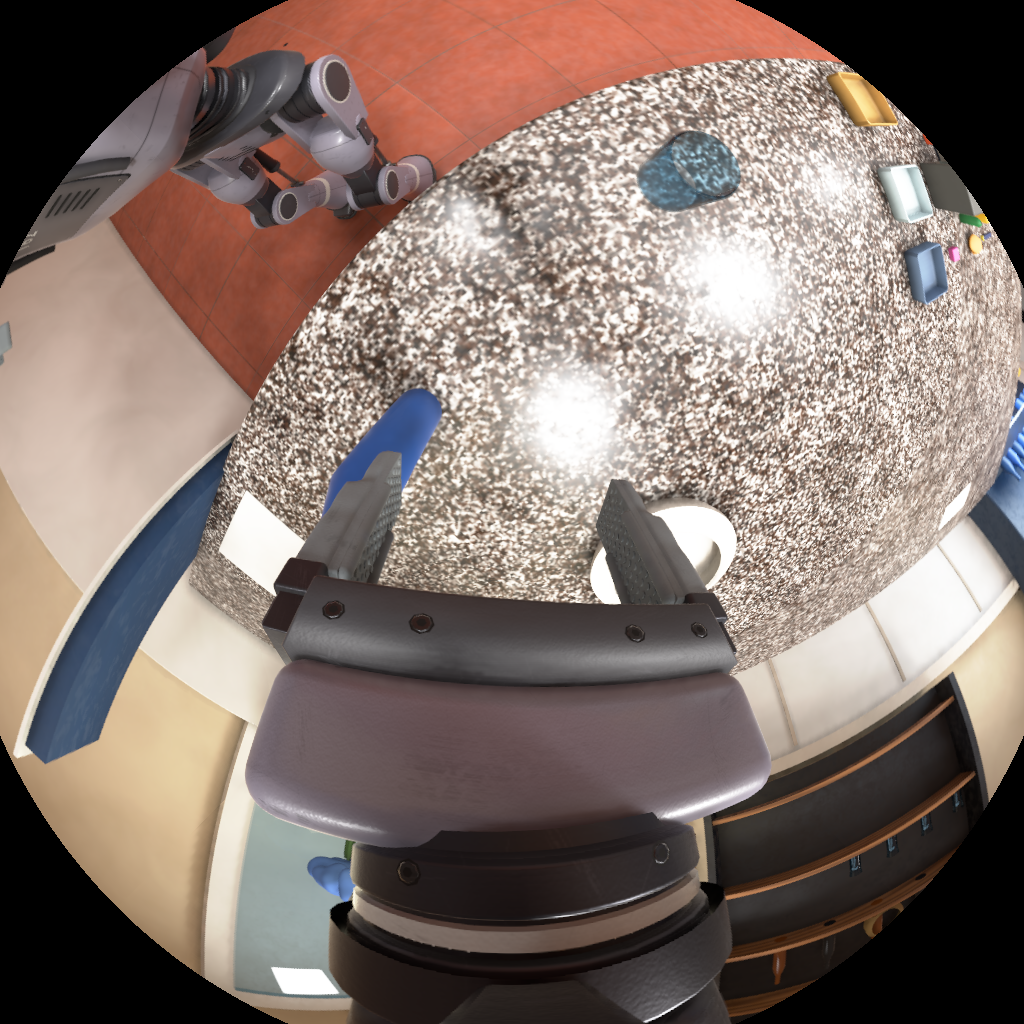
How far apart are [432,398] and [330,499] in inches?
8.00

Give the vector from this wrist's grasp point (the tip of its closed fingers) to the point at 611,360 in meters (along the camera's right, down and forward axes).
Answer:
(0.117, -0.164, 0.195)

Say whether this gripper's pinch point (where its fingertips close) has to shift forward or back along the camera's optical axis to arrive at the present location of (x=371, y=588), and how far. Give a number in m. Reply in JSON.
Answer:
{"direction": "back", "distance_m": 0.090}

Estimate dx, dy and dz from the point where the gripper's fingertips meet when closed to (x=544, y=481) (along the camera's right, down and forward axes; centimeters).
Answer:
(4.8, -3.2, 30.6)

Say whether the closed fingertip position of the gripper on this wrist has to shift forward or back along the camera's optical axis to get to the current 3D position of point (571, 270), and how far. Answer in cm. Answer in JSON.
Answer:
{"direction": "forward", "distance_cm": 13.3}

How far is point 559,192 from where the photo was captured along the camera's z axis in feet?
0.754

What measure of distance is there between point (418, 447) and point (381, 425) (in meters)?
0.043

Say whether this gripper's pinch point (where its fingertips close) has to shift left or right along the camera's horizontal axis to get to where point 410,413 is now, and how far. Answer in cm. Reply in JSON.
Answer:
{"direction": "left", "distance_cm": 10.1}

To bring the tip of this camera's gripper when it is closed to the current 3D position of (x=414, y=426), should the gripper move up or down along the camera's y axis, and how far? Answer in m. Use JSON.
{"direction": "up", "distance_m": 0.075}

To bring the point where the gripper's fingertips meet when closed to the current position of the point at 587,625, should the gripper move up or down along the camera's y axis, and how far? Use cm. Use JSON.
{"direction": "down", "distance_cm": 3.3}

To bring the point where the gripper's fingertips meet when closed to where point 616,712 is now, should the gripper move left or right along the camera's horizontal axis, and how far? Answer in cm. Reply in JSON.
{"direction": "right", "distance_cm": 2.1}

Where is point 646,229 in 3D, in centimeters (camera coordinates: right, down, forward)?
(14.2, -29.7, 24.6)

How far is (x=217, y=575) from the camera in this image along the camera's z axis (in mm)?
687

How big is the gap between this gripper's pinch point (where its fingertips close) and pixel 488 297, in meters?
0.271

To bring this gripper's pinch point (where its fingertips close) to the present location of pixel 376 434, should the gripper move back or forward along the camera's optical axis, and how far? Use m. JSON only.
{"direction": "forward", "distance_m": 0.127}

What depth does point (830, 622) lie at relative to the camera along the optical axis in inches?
29.33

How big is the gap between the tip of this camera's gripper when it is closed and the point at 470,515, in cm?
35.5

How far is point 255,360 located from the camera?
3.754 feet

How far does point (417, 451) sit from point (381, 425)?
4.4 centimetres

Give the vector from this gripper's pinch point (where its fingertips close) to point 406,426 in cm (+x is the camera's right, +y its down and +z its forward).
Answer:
(-9.9, -7.3, 15.4)
